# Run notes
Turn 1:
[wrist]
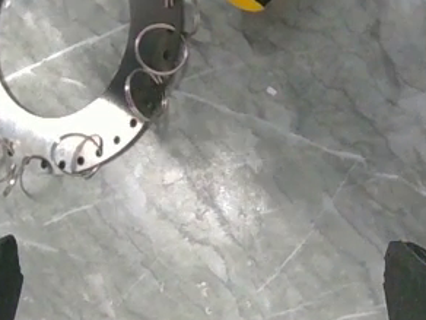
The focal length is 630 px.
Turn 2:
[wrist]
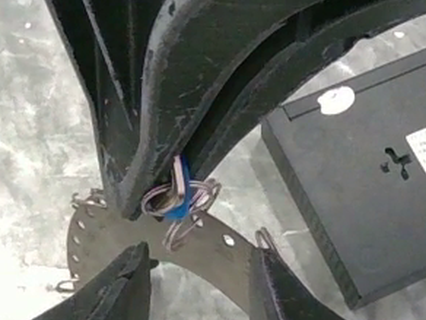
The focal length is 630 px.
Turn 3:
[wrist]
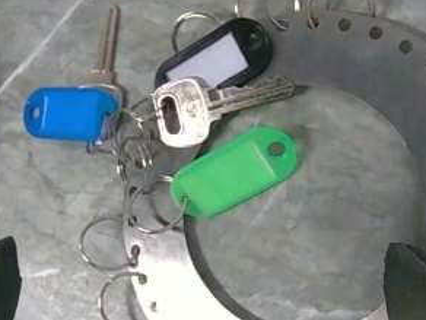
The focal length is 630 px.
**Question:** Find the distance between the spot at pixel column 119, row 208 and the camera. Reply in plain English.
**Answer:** Looking through the camera, the spot at pixel column 119, row 208 is about 255 mm away.

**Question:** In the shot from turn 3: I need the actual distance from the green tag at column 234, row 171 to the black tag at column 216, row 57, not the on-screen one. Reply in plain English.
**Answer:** The straight-line distance between the green tag at column 234, row 171 and the black tag at column 216, row 57 is 43 mm.

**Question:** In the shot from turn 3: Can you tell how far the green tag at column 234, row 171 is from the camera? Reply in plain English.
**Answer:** The depth of the green tag at column 234, row 171 is 225 mm.

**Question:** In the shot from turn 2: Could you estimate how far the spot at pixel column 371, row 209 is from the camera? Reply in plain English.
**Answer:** The spot at pixel column 371, row 209 sits 282 mm from the camera.

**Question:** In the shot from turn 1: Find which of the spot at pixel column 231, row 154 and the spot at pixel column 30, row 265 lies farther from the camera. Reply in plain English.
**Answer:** Of the spot at pixel column 231, row 154 and the spot at pixel column 30, row 265, the camera is farther from the spot at pixel column 30, row 265.

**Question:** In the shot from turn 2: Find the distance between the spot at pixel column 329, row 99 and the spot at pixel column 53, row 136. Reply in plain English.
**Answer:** The direct distance between the spot at pixel column 329, row 99 and the spot at pixel column 53, row 136 works out to 144 mm.

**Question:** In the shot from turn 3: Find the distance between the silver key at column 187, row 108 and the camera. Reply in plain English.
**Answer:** Measured from the camera, the silver key at column 187, row 108 is 236 mm away.

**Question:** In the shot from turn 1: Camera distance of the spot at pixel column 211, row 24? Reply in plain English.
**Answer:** Along the camera's viewing axis, the spot at pixel column 211, row 24 is 272 mm out.

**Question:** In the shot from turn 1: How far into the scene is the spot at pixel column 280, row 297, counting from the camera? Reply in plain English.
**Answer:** The spot at pixel column 280, row 297 sits 254 mm from the camera.

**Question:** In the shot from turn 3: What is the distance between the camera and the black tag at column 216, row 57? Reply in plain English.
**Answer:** The estimated depth of the black tag at column 216, row 57 from the camera is 234 mm.

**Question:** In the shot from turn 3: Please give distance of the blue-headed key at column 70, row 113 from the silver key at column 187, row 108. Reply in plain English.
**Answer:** The silver key at column 187, row 108 lies at a distance from the blue-headed key at column 70, row 113 of about 53 mm.

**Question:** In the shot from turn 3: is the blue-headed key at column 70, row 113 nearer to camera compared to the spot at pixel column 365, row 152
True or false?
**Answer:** False.

